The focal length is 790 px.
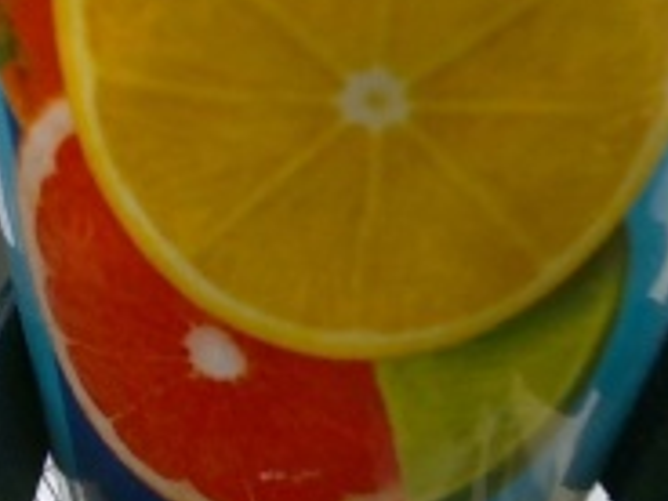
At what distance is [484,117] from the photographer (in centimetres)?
4.8

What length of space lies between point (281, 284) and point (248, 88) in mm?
14

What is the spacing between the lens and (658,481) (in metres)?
0.082

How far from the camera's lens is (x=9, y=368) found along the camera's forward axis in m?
0.073

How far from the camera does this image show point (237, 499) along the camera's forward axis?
2.58 inches

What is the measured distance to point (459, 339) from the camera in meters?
0.057

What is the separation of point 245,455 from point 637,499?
0.045 m

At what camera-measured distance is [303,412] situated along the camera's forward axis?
0.060m

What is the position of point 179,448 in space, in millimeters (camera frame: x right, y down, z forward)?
(-13, 16, 64)

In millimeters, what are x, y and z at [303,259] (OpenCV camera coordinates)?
(-2, 1, 53)

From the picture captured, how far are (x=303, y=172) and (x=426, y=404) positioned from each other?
22 mm

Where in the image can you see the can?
(324,186)

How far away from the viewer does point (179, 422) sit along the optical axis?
0.204 feet

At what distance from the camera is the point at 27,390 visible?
0.256 ft
